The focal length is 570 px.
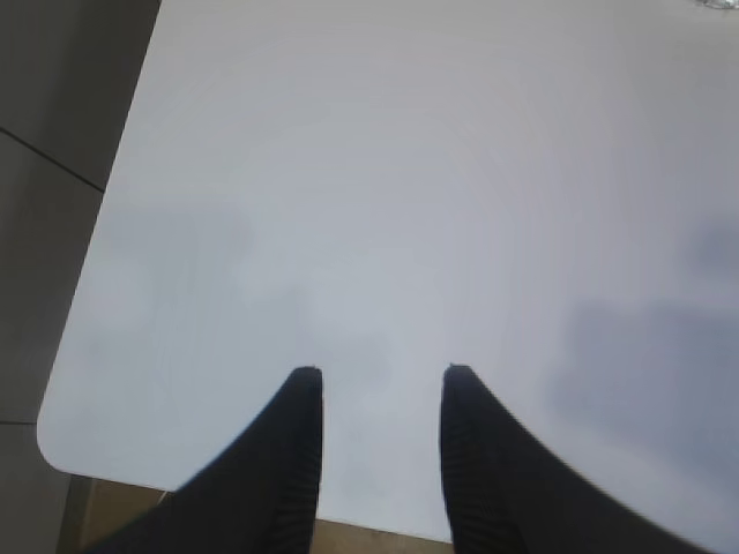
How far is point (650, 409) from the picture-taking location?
28.2cm

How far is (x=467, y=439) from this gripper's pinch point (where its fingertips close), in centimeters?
3.1

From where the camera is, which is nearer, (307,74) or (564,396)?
(564,396)

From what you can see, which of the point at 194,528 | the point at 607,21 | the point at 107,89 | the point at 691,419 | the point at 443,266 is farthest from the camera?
the point at 107,89

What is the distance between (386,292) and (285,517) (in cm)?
25.1

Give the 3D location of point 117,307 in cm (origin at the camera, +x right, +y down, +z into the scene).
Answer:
(-16.2, 3.1, 36.8)

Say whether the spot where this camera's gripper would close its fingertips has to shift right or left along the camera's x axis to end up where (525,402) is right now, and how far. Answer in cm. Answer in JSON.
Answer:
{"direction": "right", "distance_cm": 7.8}

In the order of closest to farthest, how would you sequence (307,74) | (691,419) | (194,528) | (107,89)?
(194,528) < (691,419) < (307,74) < (107,89)

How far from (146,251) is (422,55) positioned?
221 mm

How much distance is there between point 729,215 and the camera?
300 millimetres

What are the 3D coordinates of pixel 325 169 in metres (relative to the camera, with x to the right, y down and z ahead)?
(-0.029, -0.058, 0.363)

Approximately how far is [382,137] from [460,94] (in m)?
0.055

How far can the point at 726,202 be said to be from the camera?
303 mm

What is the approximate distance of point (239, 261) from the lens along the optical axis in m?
0.357

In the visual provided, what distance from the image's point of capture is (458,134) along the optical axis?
1.146 feet

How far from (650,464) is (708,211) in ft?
0.441

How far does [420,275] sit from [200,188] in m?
0.162

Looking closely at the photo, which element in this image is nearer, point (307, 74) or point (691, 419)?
point (691, 419)

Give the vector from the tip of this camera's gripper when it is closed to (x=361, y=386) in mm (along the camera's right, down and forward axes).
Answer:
(-7, 39, 196)

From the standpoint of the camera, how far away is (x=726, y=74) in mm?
324

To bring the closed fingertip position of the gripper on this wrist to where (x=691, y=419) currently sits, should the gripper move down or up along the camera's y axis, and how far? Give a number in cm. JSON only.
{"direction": "down", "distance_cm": 4.6}

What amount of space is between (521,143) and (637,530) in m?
0.297

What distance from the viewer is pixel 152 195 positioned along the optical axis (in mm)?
387

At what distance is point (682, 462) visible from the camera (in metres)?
0.272

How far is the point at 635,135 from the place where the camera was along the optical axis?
1.065 feet

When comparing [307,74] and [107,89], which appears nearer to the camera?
[307,74]

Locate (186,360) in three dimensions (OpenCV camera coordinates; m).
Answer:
(-0.111, 0.062, 0.345)
